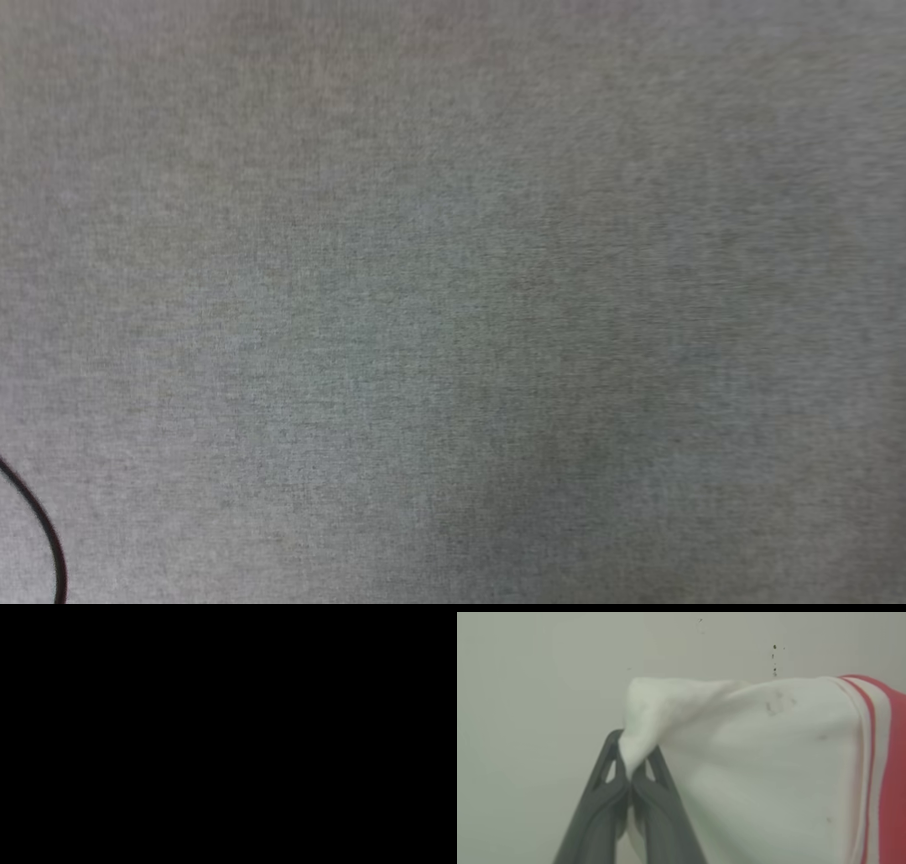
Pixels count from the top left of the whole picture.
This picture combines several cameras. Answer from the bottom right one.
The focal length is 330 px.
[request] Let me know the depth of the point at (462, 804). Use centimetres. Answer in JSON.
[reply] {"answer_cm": 24.7}
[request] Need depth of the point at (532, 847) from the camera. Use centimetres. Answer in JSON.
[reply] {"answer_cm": 27.0}
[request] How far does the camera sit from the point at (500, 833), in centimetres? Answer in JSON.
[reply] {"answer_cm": 26.0}
